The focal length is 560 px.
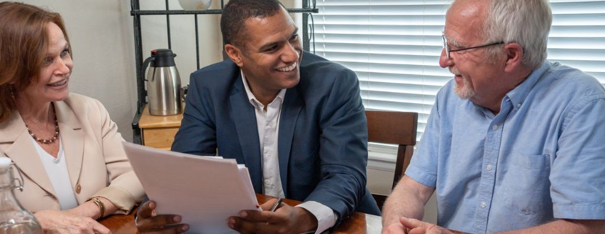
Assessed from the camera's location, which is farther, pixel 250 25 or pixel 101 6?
pixel 101 6

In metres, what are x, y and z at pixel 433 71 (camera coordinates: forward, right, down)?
(2.65, 0.62, -0.21)

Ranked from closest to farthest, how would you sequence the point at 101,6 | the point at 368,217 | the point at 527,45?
1. the point at 527,45
2. the point at 368,217
3. the point at 101,6

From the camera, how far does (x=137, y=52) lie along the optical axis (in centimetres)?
271

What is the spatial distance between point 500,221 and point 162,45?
2204mm

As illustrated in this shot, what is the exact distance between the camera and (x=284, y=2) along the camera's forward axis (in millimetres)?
2895

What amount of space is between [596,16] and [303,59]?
4.17 feet

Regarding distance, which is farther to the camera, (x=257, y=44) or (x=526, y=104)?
(x=257, y=44)

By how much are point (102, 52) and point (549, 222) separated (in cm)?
207

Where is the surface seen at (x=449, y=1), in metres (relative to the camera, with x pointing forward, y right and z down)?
(2.44, 0.64, -0.50)

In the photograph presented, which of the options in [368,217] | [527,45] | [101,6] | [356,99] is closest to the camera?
[527,45]

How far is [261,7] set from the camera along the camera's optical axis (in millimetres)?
1686

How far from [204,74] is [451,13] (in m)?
0.88

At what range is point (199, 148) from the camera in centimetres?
181

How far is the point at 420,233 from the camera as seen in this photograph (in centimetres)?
123

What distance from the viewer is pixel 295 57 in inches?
66.7

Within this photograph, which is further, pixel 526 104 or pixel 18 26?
pixel 18 26

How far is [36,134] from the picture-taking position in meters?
1.67

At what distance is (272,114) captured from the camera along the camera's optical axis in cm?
177

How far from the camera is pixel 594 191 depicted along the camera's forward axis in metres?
1.18

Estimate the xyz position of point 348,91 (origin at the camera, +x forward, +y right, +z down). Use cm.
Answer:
(175, 14, -8)

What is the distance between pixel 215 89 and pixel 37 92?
52 cm

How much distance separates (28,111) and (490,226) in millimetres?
1345
